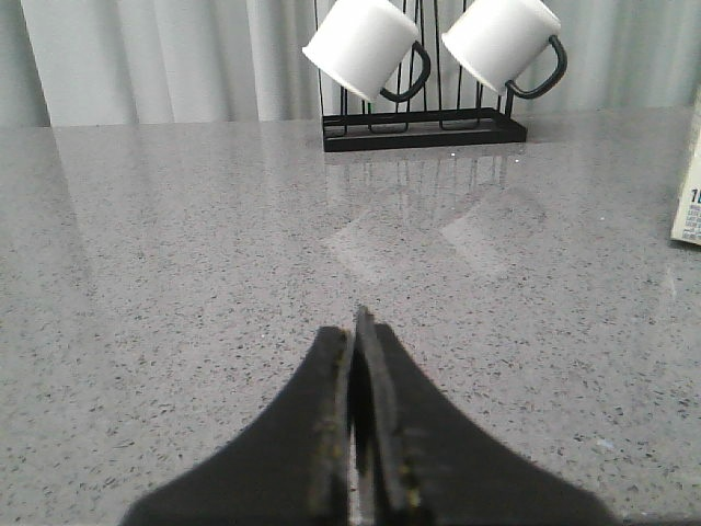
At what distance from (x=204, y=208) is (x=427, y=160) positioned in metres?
0.229

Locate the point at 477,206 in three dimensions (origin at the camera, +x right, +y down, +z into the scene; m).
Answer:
(0.099, -0.025, 0.425)

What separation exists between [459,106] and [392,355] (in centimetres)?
64.7

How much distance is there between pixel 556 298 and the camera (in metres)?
0.295

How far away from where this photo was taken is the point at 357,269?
336 millimetres

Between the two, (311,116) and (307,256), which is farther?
(311,116)

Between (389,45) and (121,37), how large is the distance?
0.425 meters

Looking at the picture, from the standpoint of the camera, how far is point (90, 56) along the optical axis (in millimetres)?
736

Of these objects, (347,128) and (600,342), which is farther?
(347,128)

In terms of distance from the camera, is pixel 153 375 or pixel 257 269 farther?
pixel 257 269

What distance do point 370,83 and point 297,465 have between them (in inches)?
19.86

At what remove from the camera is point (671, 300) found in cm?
28.7

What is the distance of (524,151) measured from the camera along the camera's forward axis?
560 millimetres

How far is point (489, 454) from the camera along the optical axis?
0.069 metres

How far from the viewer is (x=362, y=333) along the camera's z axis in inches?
4.48

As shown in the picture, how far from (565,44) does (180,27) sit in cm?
52.2

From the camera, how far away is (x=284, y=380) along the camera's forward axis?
0.241 metres

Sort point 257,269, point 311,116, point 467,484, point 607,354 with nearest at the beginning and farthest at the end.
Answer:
point 467,484 < point 607,354 < point 257,269 < point 311,116

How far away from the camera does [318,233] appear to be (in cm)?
38.8

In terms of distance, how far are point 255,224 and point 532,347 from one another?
231 millimetres

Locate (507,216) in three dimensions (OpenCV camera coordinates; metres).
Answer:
(0.117, -0.017, 0.403)

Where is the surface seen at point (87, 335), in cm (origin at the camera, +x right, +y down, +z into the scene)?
(-13.7, 5.0, 28.1)

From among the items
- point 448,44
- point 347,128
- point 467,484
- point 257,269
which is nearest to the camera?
point 467,484
